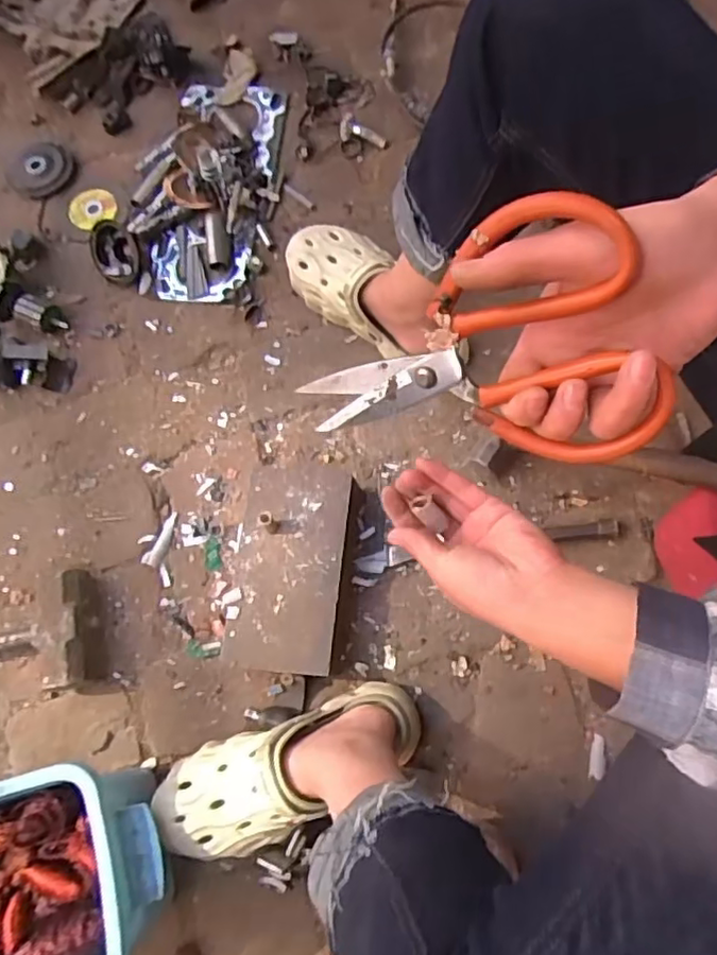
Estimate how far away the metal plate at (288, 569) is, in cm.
73.9
